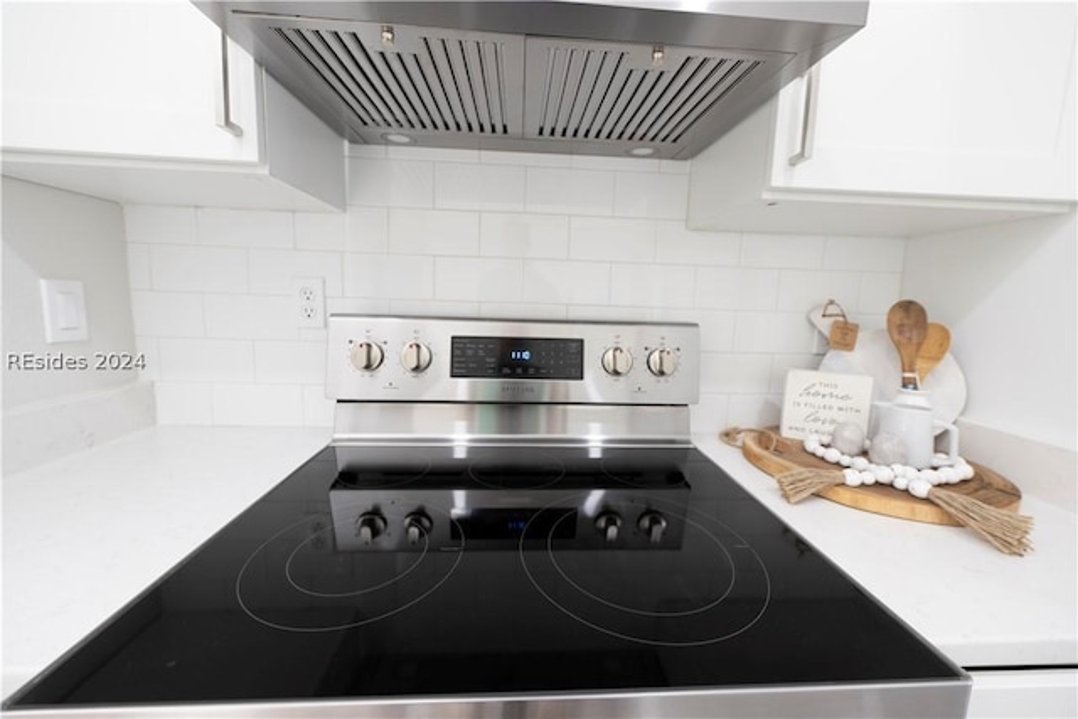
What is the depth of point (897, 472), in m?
0.778
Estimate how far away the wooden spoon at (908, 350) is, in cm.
94.8
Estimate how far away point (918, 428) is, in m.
0.826
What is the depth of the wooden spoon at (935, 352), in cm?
96.7
